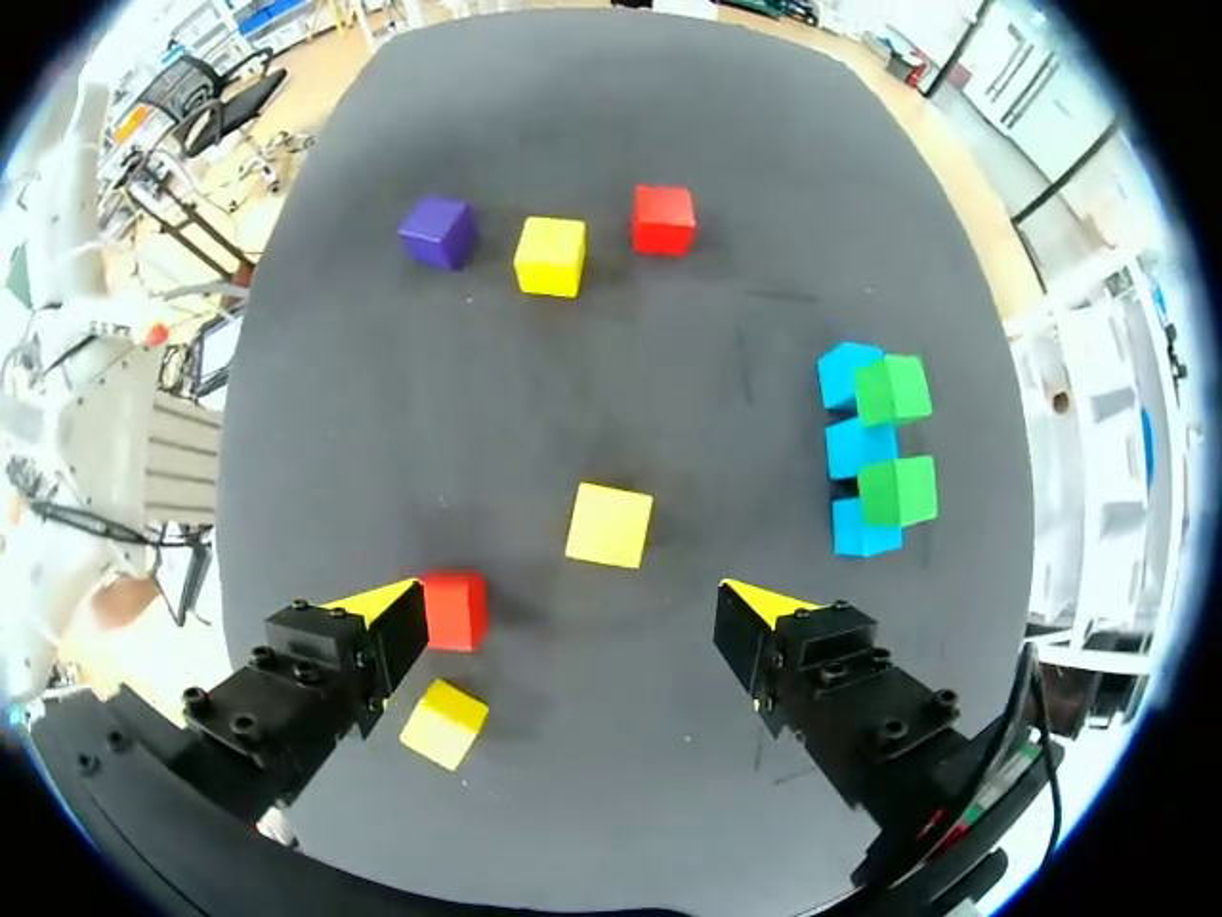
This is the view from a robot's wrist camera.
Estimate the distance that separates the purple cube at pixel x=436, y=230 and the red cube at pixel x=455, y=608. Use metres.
0.184
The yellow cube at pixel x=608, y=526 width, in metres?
0.030
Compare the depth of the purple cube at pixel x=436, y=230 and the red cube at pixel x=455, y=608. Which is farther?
purple cube
